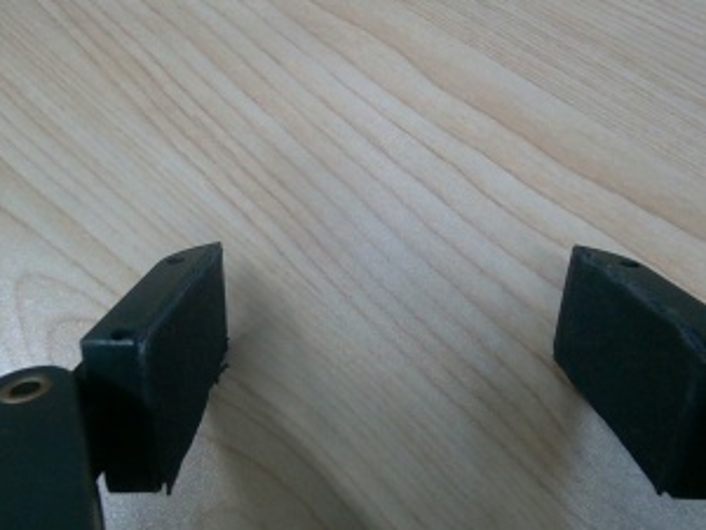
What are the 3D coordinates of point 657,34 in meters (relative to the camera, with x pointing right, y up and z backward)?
(0.092, 0.070, -0.154)

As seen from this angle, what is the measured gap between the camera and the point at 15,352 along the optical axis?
0.105 meters

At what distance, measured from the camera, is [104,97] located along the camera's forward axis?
139 mm

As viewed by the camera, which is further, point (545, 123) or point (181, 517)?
point (545, 123)

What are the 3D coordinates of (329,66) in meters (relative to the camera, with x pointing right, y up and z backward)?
(-0.007, 0.057, -0.145)

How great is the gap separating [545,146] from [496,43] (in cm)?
4.0

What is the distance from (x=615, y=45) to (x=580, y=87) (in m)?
0.023

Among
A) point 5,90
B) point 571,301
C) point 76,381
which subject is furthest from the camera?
point 5,90

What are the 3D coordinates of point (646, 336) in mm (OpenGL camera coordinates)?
(40, -10, -70)

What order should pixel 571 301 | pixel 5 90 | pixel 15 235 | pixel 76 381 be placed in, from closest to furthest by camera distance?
pixel 76 381, pixel 571 301, pixel 15 235, pixel 5 90

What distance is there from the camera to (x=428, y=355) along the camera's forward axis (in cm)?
10.6

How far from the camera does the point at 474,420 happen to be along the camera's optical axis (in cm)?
10.0

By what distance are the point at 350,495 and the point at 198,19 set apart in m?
0.141

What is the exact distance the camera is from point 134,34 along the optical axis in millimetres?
152

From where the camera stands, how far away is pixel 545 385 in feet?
0.340

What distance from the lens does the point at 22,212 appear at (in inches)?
4.77

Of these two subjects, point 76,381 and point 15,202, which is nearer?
point 76,381

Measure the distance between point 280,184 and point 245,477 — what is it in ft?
0.220

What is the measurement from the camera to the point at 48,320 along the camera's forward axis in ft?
0.355

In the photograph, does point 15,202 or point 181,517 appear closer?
point 181,517

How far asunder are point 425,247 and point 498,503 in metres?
0.054

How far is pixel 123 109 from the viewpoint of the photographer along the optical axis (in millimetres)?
137
